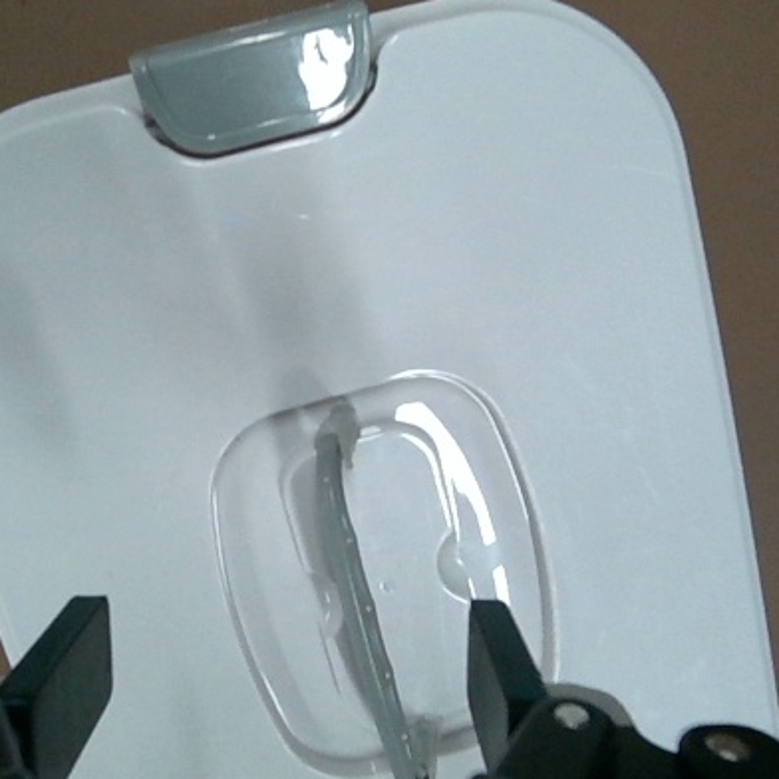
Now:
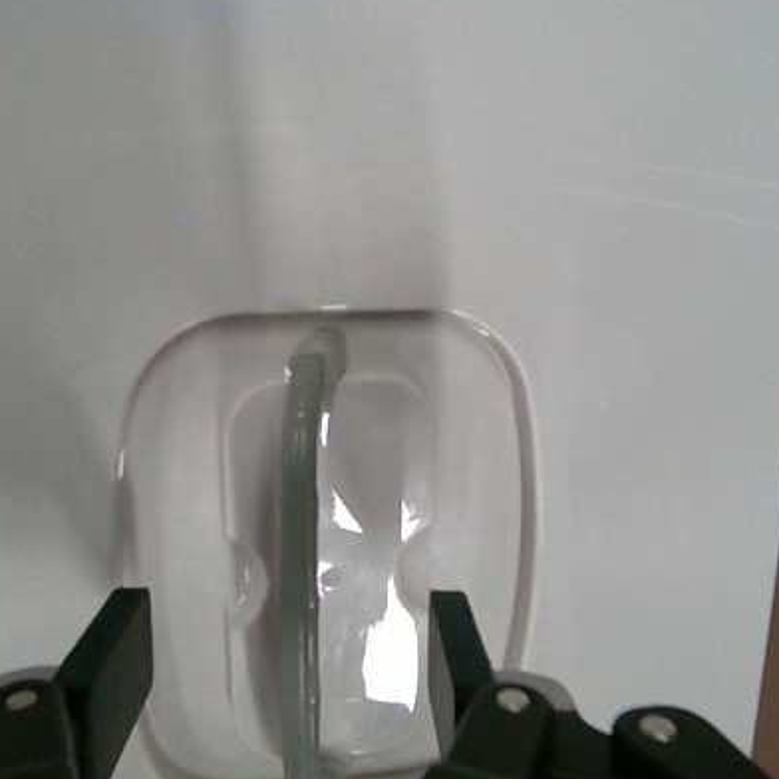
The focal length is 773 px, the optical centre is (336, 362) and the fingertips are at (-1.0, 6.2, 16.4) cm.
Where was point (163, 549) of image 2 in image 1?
[262, 590]
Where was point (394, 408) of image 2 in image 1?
[405, 449]
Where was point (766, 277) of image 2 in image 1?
[664, 297]
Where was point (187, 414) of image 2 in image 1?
[256, 489]
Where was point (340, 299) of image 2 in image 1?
[344, 385]
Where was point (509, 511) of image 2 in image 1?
[514, 507]
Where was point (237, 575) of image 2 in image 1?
[320, 598]
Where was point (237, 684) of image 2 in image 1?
[340, 679]
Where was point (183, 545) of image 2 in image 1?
[276, 584]
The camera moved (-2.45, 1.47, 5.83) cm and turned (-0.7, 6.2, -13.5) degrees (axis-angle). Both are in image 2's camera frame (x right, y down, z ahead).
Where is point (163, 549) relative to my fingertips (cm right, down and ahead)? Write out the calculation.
Match in image 1: (262, 590)
Lens distortion: small
With the camera's turn undone = (262, 590) rotated by (0.7, -6.2, 13.5) degrees = (126, 550)
Shift in x = 126 - 163 = -37 px
Pixels from centre = 126 - 336 = -210 px
Depth = (focal length × move right - pixels from centre × move ahead) / shift = (773 × (-2.45) - (-210) × 5.83) / (-37) = (-1893.85 - (-1224.3)) / (-37) = -669.55 / (-37) = 18.1 cm
Right of the camera = (x - centre x) × depth / focal length = (163 - 336) × 18.1 / 773 = -4.1 cm
Down from the camera = (y - centre y) × depth / focal length = (549 - 362) × 18.1 / 773 = 4.4 cm
Offset = (right, down, depth) - fingertips = (-4.1, 4.4, 18.1) - (-1.0, 6.2, 16.4) = (-3.1, -1.8, 1.7) cm
Is that point where the fingertips would close? no
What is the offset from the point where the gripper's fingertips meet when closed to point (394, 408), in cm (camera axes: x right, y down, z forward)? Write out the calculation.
Match in image 1: (405, 449)
Lens distortion: small
With the camera's turn undone = (405, 449) rotated by (0.7, -6.2, 13.5) degrees = (301, 443)
Shift in x = 301 - 394 = -93 px
Pixels from centre = 301 - 336 = -35 px
Depth = (focal length × move right - pixels from centre × move ahead) / shift = (773 × (-2.45) - (-35) × 5.83) / (-93) = (-1893.85 - (-204.05)) / (-93) = -1689.8 / (-93) = 18.2 cm
Right of the camera = (x - centre x) × depth / focal length = (394 - 336) × 18.2 / 773 = 1.4 cm
Down from the camera = (y - centre y) × depth / focal length = (408 - 362) × 18.2 / 773 = 1.1 cm
Offset = (right, down, depth) - fingertips = (1.4, 1.1, 18.2) - (-1.0, 6.2, 16.4) = (2.4, -5.1, 1.8) cm
Is that point where the fingertips would close? no
